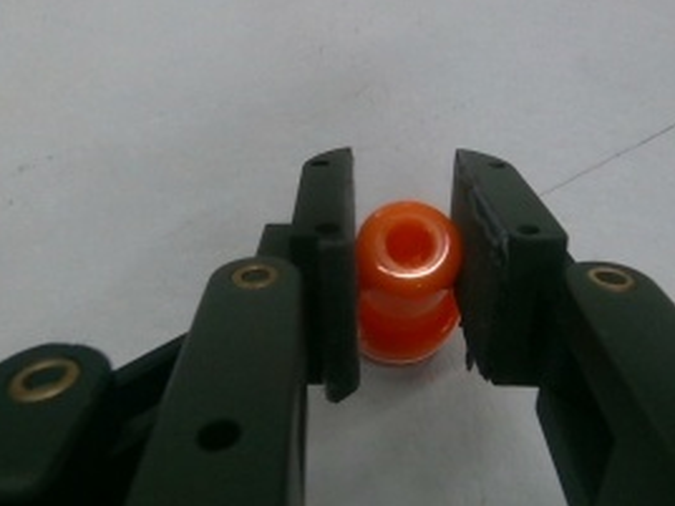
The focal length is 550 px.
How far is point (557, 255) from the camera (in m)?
0.08
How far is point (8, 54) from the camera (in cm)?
15.1
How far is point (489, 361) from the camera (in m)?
0.09
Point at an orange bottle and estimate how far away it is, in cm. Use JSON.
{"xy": [406, 245], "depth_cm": 10.4}
